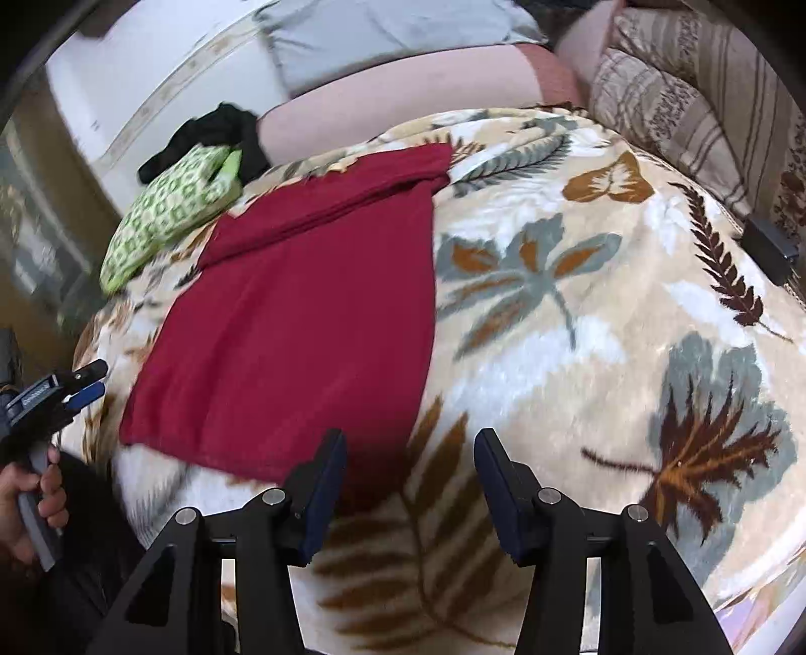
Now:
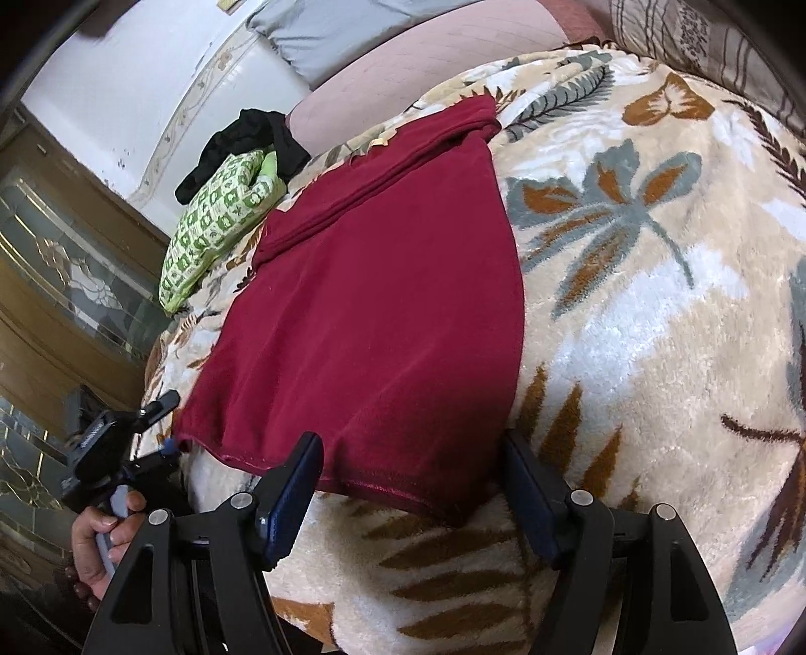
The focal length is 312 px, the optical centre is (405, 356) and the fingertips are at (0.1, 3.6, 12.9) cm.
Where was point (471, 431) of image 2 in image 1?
[379, 441]
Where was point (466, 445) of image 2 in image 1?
[374, 452]
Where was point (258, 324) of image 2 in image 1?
[201, 328]
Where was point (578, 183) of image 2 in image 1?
[502, 249]
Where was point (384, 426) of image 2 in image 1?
[307, 434]
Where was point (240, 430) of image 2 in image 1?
[178, 428]
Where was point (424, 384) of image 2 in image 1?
[343, 403]
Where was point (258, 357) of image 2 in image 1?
[199, 361]
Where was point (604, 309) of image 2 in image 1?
[497, 358]
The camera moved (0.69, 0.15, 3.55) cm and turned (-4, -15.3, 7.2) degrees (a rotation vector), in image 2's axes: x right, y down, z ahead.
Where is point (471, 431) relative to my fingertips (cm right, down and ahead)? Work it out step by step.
In image 1: (379, 441)
Lens distortion: small
Without the rotation = (379, 441) rotated by (4, 15.3, -7.2) degrees = (472, 417)
Parallax in y = 417 - 431 = -14 px
Pixels from centre = 417 - 356 = 61 px
Depth = (focal length * move down - pixels from centre * move ahead) / parallax = (312 * 0.15 - 61 * 3.55) / (-14) = (46.8 - 216.55) / (-14) = -169.75 / (-14) = 12.1 cm
Right of the camera ≈ 2.7 cm
Down from the camera ≈ 3.0 cm
From the fingertips = (right, down, depth) - fingertips = (2.7, 3.0, 12.1) - (0.1, 3.6, 12.9) = (2.6, -0.6, -0.8) cm
Would the fingertips close on that exact spot? maybe
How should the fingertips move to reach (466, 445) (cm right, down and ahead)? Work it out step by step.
In image 1: (374, 452)
Lens distortion: small
Without the rotation = (374, 452) rotated by (4, 15.3, -7.2) degrees = (468, 428)
Parallax in y = 428 - 445 = -17 px
Pixels from centre = 428 - 356 = 72 px
Depth = (focal length * move down - pixels from centre * move ahead) / parallax = (312 * 0.15 - 72 * 3.55) / (-17) = (46.8 - 255.6) / (-17) = -208.8 / (-17) = 12.3 cm
Right of the camera ≈ 2.5 cm
Down from the camera ≈ 3.7 cm
From the fingertips = (right, down, depth) - fingertips = (2.5, 3.7, 12.3) - (0.1, 3.6, 12.9) = (2.4, 0.1, -0.6) cm
Would the fingertips close on that exact spot? maybe
